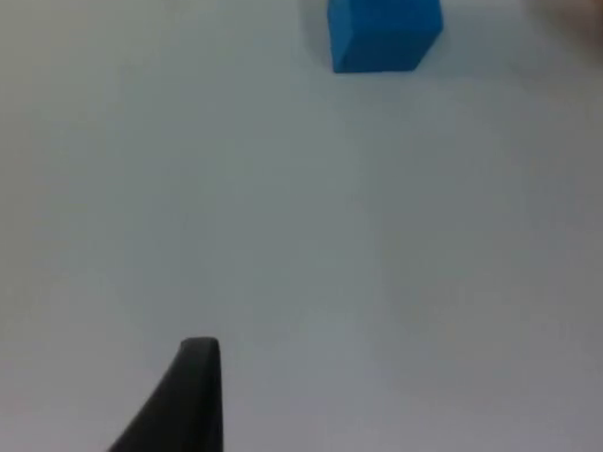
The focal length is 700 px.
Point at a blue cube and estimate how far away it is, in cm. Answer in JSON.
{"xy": [384, 12], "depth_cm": 37.4}
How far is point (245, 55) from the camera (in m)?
0.413
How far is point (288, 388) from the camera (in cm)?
35.1
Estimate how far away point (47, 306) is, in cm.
35.4
